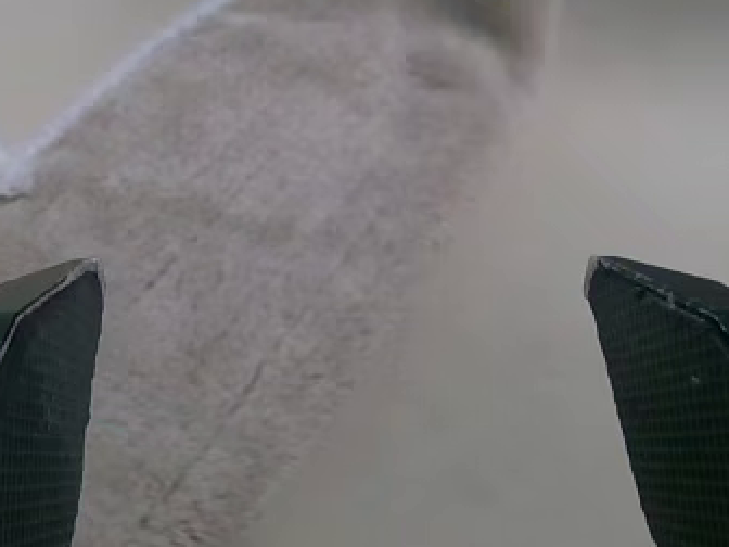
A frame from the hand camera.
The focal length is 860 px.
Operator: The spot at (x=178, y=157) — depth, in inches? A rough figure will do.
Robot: 8 inches
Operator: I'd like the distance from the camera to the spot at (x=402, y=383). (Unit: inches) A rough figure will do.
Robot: 7 inches
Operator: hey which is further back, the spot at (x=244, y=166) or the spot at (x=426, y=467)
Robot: the spot at (x=244, y=166)
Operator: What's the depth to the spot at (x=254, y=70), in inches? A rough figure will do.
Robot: 9 inches
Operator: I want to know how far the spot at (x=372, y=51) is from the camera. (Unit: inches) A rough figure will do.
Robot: 10 inches
